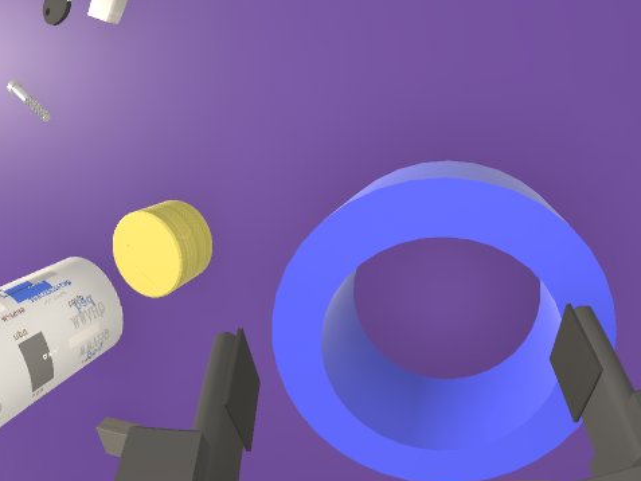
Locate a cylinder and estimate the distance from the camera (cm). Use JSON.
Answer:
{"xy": [161, 247], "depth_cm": 18.1}

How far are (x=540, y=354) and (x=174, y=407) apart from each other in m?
0.189

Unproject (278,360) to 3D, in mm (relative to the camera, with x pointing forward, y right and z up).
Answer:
(154, -14, -40)

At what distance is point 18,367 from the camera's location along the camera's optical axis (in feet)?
0.524

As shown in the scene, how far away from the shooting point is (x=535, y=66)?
14.9 centimetres

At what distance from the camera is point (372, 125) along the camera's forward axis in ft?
0.564

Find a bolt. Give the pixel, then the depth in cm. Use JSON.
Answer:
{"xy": [28, 100], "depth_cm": 21.2}

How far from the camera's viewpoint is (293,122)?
180 millimetres

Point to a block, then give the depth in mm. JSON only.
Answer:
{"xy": [113, 434], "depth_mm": 246}

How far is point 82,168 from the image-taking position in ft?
0.713

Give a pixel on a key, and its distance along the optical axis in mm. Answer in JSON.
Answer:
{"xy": [62, 0], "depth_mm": 194}

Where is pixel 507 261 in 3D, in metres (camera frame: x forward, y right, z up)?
(0.171, 0.071, -0.009)

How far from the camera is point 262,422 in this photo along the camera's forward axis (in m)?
0.225

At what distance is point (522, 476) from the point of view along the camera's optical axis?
0.194 metres

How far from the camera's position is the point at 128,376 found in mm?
245
